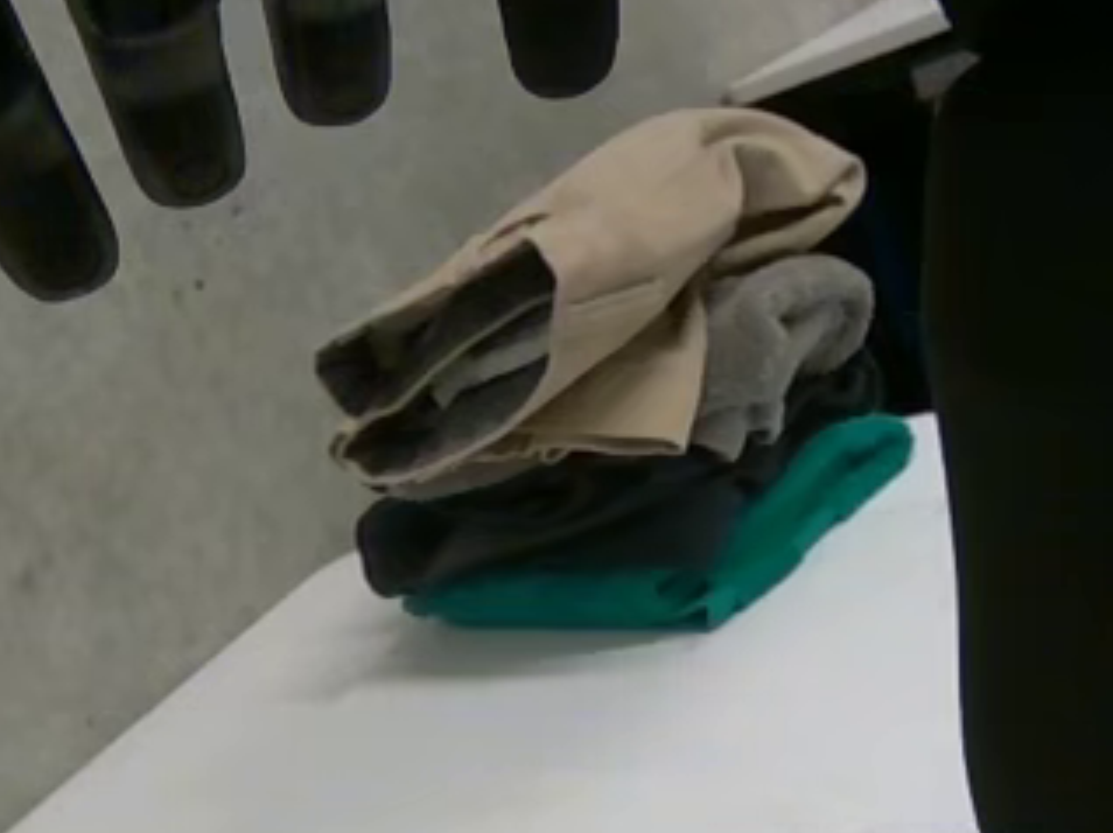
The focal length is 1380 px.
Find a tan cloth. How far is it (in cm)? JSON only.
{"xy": [600, 264], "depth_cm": 52.4}
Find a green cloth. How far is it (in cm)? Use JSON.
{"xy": [855, 456], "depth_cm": 68.5}
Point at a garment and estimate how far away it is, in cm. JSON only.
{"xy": [582, 512], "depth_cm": 60.8}
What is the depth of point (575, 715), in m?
0.58
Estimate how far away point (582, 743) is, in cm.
56.2
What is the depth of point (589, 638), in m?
0.65
